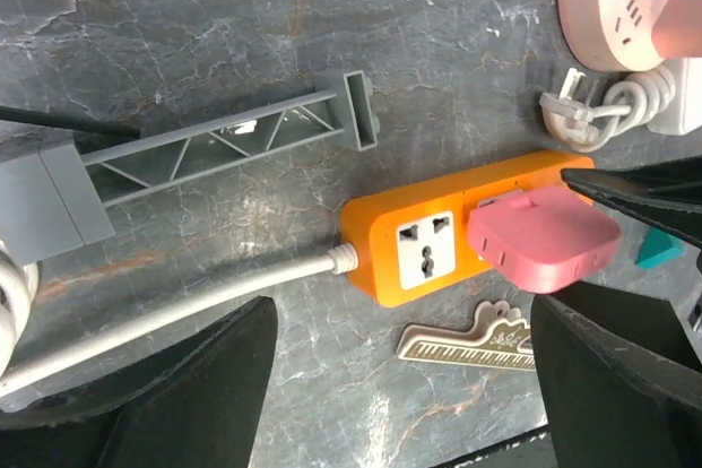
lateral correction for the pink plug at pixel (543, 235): right
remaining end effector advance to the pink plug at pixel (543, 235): 6.6 centimeters
